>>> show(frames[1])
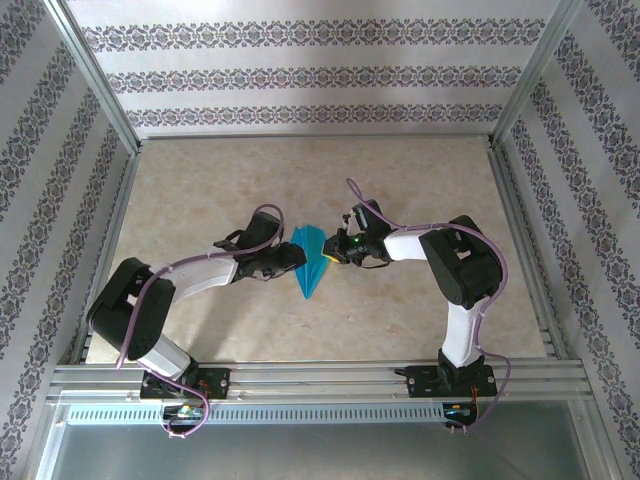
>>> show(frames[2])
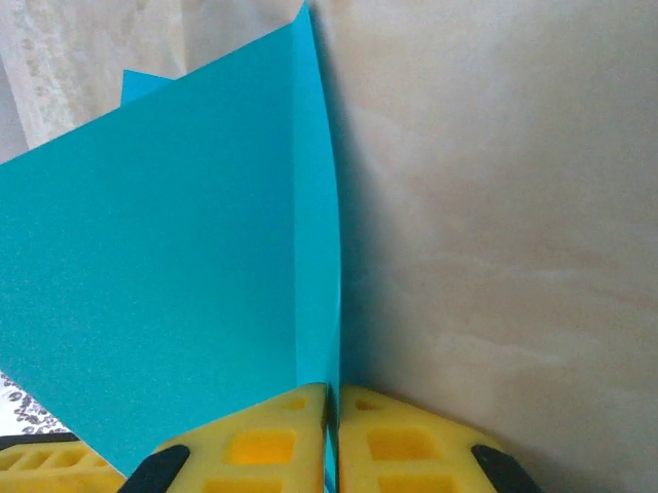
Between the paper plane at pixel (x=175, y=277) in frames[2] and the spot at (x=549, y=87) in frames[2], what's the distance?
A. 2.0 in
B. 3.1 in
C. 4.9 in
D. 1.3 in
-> B
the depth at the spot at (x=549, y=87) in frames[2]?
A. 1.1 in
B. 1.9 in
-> B
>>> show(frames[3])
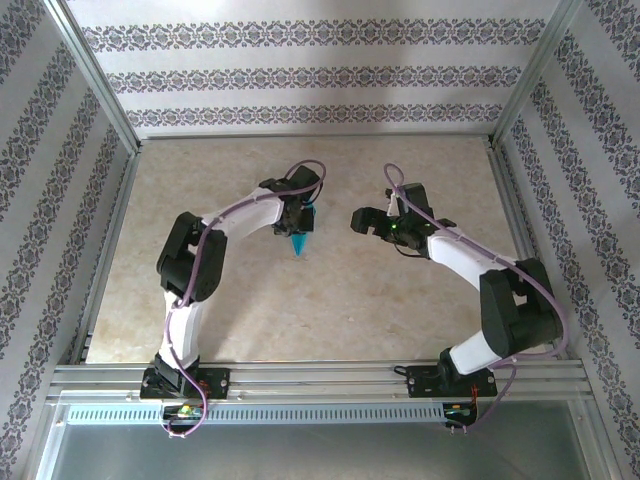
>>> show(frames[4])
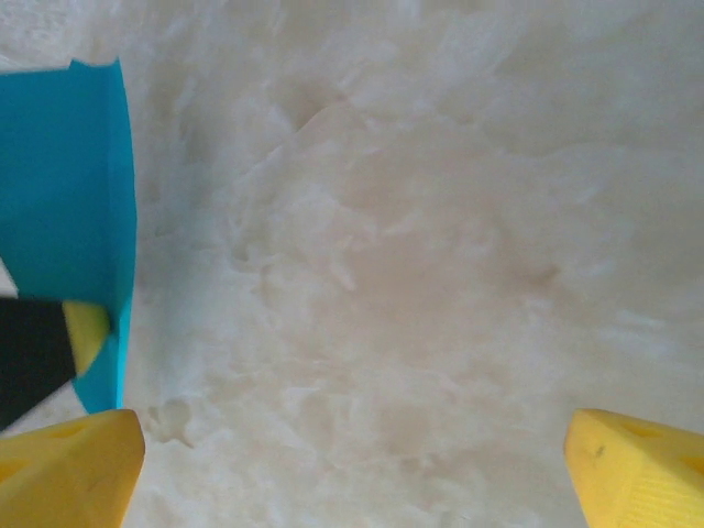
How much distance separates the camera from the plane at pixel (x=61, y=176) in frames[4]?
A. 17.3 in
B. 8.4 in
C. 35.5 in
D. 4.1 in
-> B
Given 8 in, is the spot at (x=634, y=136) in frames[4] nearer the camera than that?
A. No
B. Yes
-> B
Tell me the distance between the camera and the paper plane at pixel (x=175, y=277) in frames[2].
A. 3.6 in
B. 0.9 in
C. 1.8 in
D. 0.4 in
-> A
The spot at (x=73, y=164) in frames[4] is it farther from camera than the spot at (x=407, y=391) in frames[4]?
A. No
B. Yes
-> B
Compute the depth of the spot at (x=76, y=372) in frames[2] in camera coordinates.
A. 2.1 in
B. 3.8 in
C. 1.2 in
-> B
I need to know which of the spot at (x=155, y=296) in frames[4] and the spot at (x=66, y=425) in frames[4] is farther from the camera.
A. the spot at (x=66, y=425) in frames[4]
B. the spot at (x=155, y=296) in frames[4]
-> B
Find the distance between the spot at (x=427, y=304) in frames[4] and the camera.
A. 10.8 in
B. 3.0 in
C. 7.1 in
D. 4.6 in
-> C
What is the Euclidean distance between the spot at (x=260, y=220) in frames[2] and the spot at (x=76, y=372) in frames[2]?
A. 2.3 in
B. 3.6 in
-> A
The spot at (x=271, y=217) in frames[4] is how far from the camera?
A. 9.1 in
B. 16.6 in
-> A
